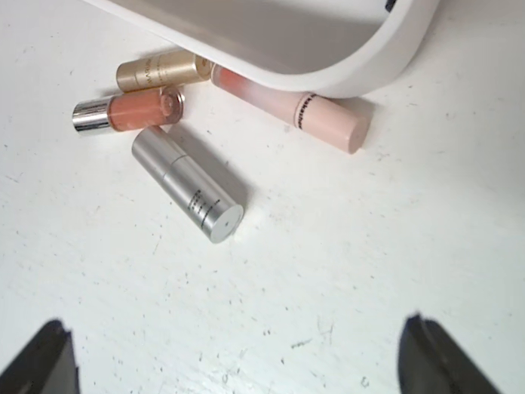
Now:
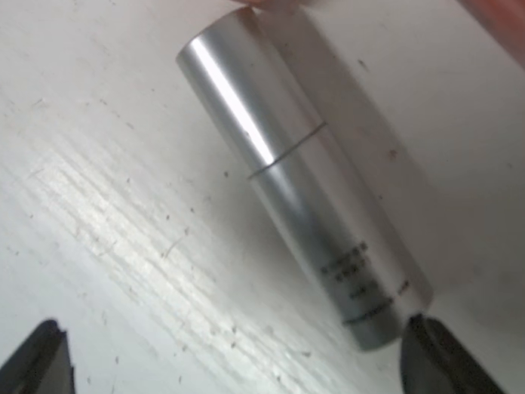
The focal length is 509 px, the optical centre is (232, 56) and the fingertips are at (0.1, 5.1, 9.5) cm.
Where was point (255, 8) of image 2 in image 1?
[160, 125]
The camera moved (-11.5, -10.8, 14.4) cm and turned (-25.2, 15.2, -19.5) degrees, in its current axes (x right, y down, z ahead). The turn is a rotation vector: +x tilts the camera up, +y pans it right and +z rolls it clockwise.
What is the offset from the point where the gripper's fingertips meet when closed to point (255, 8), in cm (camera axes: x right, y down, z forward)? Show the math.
In image 1: (160, 125)
Lens distortion: small
Without the rotation = (160, 125) rotated by (25.2, -15.2, 19.5) degrees = (25, -164)
Parallax in x = 25 - 255 = -230 px
Pixels from centre = 25 - 232 = -207 px
Depth = (focal length * move right - pixels from centre * move ahead) / parallax = (509 * (-11.5) - (-207) * 14.4) / (-230) = (-5853.5 - (-2980.8)) / (-230) = -2872.7 / (-230) = 12.5 cm
Right of the camera = (x - centre x) * depth / focal length = (255 - 232) * 12.5 / 509 = 0.6 cm
Down from the camera = (y - centre y) * depth / focal length = (8 - 56) * 12.5 / 509 = -1.2 cm
From the fingertips = (right, down, depth) - fingertips = (0.6, -1.2, 12.5) - (0.1, 5.1, 9.5) = (0.5, -6.3, 3.0) cm
Between the fingers? no
